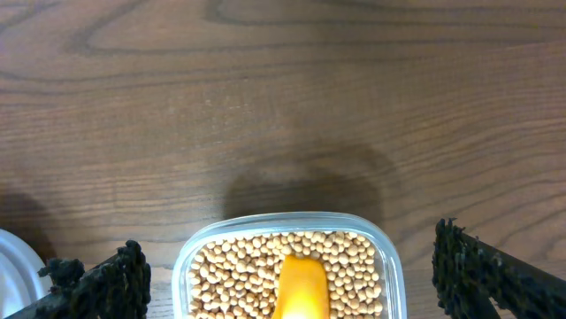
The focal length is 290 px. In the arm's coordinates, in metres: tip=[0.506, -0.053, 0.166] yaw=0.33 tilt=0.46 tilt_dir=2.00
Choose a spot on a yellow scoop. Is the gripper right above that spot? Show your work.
Yellow scoop: pixel (303, 304)
Spot straight below the gripper: (288, 211)
Gap right in the picture: about 0.010 m
Gap up in the picture: about -0.056 m
Picture right, in the arm's axes = (cos(yaw), sin(yaw)) = (cos(0.33), sin(0.33)) = (0.946, 0.324)
Picture up, in the arm's axes = (-sin(yaw), cos(yaw)) = (-0.324, 0.946)
Move = gap right * picture right + gap up * picture up = 0.010 * (0.946, 0.324) + (-0.056) * (-0.324, 0.946) = (0.028, -0.050) m
New position = tip + move = (0.506, -0.053) + (0.028, -0.050) = (0.534, -0.103) m
Distance to move = sqrt(0.028^2 + (-0.050)^2) = 0.057 m
Lined up (within 0.02 m)? 0.057 >= 0.02, so no
